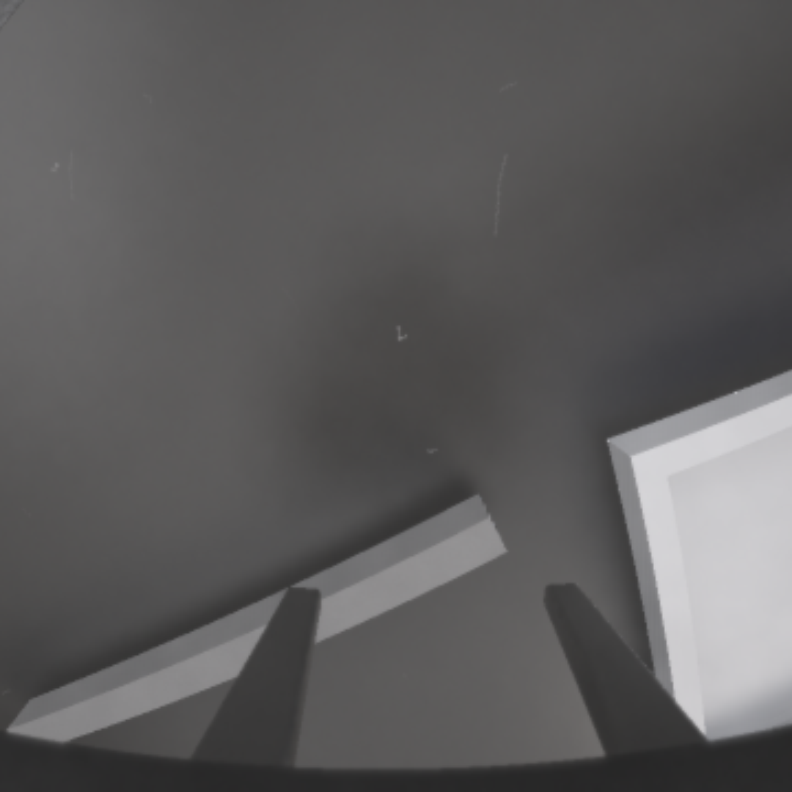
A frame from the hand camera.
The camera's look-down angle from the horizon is 80°.
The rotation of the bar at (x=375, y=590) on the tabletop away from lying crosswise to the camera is 28°.
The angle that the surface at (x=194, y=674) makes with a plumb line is 90°.
